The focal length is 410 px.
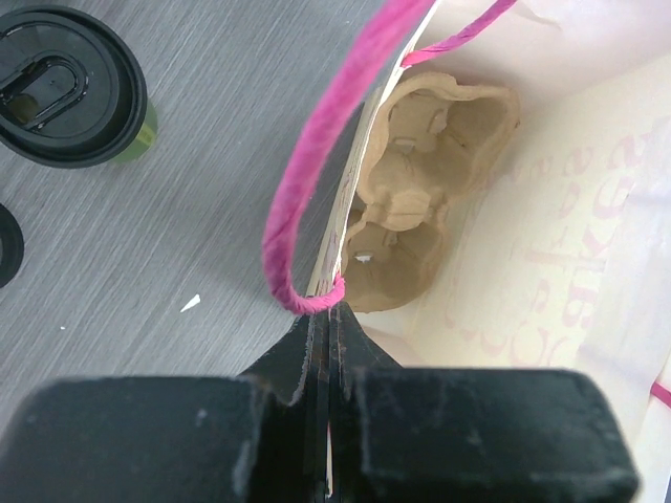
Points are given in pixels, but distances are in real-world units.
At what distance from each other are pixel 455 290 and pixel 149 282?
0.26 meters

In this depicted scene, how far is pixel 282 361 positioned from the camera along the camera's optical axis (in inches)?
3.39

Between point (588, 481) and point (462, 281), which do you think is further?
point (462, 281)

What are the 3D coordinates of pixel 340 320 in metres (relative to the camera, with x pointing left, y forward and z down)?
(-0.001, 0.115, 0.019)

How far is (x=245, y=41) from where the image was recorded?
0.35 meters

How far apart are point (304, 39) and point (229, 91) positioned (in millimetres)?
82

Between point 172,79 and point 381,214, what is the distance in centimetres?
21.1

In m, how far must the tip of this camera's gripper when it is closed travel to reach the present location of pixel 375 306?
0.21

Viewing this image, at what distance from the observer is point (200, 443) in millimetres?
30

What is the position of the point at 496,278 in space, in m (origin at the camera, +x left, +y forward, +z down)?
(-0.109, 0.279, 0.017)

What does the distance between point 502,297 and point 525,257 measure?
0.03m

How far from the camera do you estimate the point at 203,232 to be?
0.36 m

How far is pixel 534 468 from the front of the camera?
0.097ft

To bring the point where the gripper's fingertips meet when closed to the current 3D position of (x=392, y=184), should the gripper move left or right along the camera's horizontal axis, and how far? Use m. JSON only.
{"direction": "right", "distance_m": 0.044}

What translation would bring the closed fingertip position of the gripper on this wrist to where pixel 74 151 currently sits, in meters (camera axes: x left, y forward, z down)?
(0.146, 0.084, -0.077)

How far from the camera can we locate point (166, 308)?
0.36 m

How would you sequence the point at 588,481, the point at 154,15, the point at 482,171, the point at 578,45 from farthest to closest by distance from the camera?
the point at 154,15
the point at 482,171
the point at 578,45
the point at 588,481

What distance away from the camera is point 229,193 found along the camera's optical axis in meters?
0.36

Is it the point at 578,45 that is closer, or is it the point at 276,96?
the point at 578,45

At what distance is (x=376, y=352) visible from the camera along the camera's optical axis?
0.300 feet

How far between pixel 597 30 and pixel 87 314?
16.11 inches

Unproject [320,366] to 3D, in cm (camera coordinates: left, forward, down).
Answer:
(0.3, 8.4, 2.3)

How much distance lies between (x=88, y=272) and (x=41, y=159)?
141 mm

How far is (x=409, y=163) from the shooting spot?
0.31 metres

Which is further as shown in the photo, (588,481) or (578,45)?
(578,45)

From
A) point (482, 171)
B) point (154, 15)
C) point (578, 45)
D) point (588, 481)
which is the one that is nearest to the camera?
point (588, 481)

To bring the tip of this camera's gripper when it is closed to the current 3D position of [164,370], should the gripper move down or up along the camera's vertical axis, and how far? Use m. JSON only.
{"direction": "down", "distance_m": 0.087}
